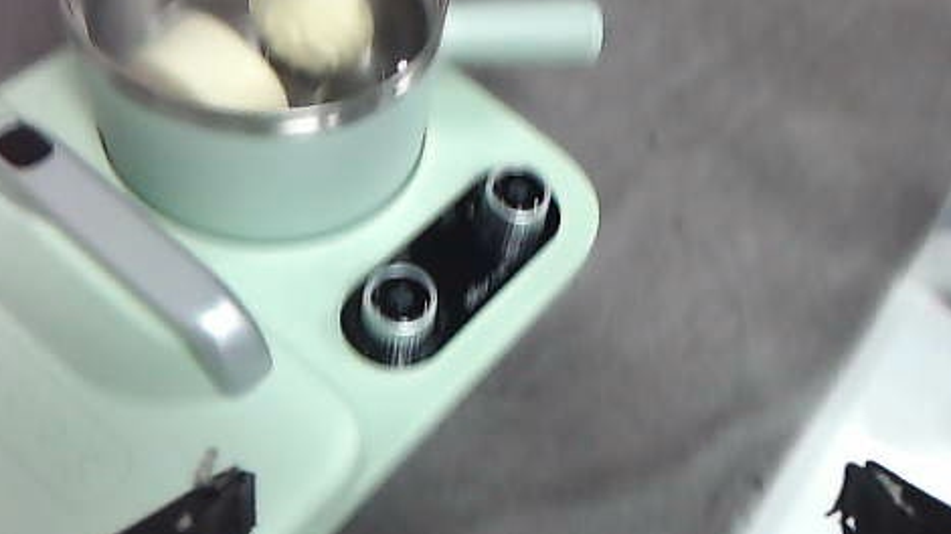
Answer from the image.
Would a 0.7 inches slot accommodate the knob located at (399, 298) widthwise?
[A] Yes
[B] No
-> B
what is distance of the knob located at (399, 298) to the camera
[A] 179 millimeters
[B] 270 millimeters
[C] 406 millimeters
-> C
